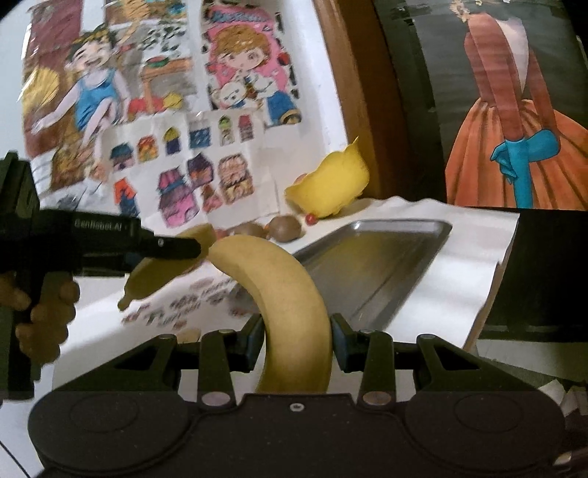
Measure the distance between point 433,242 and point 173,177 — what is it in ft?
1.526

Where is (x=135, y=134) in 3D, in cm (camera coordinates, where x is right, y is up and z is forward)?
(-29.7, 21.9, 40.7)

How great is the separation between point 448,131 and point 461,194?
0.663 feet

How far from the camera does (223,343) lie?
3.26 inches

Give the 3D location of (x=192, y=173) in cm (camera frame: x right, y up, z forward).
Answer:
(-20.5, 15.8, 49.8)

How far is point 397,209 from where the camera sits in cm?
55.6

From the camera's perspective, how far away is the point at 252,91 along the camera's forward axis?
55.3 centimetres

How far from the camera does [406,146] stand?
0.755 m

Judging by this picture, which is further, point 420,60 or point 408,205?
point 420,60

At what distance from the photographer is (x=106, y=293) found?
0.416m

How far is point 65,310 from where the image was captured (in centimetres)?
14.3

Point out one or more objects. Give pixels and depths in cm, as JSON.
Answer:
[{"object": "tray", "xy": [371, 264], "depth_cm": 34.6}]

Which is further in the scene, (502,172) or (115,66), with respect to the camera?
(502,172)

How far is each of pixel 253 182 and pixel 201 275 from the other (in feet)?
0.844

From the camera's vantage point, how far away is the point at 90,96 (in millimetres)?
330

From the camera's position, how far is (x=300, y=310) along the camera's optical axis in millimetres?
113

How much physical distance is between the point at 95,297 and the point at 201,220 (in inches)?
10.35

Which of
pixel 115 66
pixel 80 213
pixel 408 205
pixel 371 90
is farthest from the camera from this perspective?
pixel 371 90
